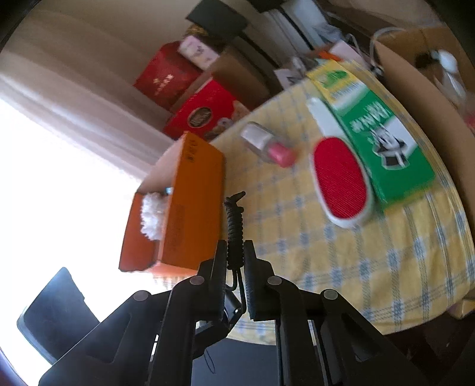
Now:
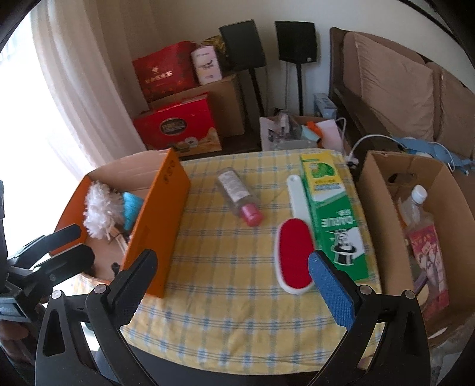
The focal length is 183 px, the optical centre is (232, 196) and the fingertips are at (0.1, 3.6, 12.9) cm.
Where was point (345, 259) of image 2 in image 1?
[396, 161]
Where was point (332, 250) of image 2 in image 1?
[375, 154]
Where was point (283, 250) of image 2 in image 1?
[322, 176]
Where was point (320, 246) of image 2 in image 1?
[362, 157]
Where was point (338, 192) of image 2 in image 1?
[360, 91]
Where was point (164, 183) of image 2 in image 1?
[189, 162]
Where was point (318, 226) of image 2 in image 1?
[352, 135]
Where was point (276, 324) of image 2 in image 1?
[338, 273]
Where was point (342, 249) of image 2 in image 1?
[387, 149]
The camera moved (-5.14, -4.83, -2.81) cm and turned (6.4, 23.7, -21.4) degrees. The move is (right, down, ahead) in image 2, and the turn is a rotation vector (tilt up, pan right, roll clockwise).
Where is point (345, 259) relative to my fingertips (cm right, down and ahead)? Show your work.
Same point in image 1: (396, 161)
Lens distortion: too large to triangulate
Depth by eye ≈ 17.7 cm
Right of the camera ≈ 13.3 cm
Down from the camera ≈ 7.4 cm
Offset = (right, down, depth) - fingertips = (13.3, 7.4, 17.7) - (0.1, 3.6, 12.9) = (13.2, 3.8, 4.8) cm
Would the fingertips close on that exact spot? no
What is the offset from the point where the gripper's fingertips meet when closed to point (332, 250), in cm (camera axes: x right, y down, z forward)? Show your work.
Same point in image 1: (375, 154)
Lens distortion: too large to triangulate
Depth by eye ≈ 19.0 cm
Right of the camera ≈ 11.9 cm
Down from the camera ≈ 6.4 cm
Offset = (right, down, depth) - fingertips = (11.9, 6.4, 19.0) - (0.1, 3.6, 12.9) = (11.8, 2.8, 6.1) cm
Would the fingertips close on that exact spot? no
